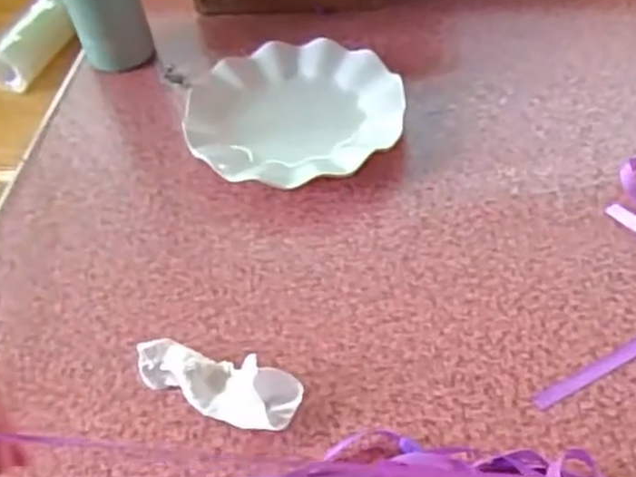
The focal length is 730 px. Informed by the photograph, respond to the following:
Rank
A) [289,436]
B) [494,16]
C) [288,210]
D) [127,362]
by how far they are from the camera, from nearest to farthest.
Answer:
1. [289,436]
2. [127,362]
3. [288,210]
4. [494,16]

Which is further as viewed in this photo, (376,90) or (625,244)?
(376,90)

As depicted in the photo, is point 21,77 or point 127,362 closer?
point 127,362

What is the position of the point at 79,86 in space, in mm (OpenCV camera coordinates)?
(-225, -143, 696)

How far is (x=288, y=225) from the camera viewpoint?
55.5 cm

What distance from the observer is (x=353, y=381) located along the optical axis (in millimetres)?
463

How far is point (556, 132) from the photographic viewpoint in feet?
1.96

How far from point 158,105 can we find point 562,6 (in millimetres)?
411

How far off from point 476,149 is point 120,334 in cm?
31.3

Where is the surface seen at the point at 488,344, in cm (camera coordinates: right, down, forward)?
(11.2, 6.9, 47.2)

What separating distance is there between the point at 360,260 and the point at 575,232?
0.520 feet

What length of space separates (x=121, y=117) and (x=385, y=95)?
23.7cm

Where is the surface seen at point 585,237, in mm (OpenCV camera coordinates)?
(194, -1, 523)

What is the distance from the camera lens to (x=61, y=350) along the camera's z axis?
497 millimetres

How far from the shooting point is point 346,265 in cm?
52.4

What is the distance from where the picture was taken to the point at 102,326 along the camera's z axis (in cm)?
50.7

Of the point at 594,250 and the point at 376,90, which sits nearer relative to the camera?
the point at 594,250

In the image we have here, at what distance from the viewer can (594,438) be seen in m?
0.42

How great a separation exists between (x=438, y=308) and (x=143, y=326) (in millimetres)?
203

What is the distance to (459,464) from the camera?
0.40 meters

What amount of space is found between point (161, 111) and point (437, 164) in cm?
25.4

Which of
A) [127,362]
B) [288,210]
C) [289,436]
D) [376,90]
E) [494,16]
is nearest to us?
[289,436]

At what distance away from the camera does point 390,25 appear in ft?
2.37
